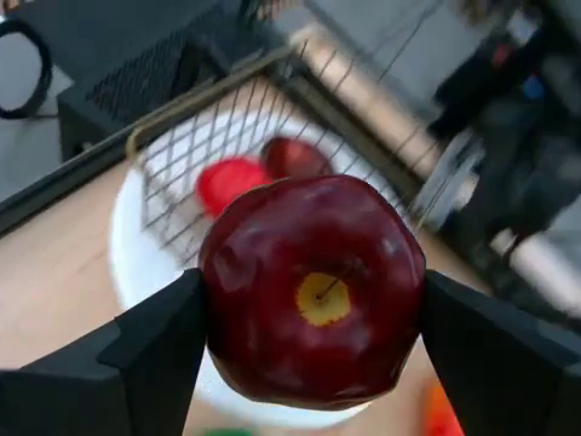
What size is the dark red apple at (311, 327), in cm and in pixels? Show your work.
Actual size ≈ 5.5 cm
Edges: (311, 178), (311, 408)
Size in pixels = 408 - 178 = 230 px
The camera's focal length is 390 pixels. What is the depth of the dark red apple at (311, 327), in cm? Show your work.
Depth = focal length · actual size / size in pixels = 390 · 5.5 / 230 = 9.3 cm
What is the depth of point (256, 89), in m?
0.532
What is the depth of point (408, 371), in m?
0.440
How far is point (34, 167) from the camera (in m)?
1.238
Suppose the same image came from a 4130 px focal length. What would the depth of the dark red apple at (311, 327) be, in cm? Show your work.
Depth = focal length · actual size / size in pixels = 4130 · 5.5 / 230 = 98.8 cm
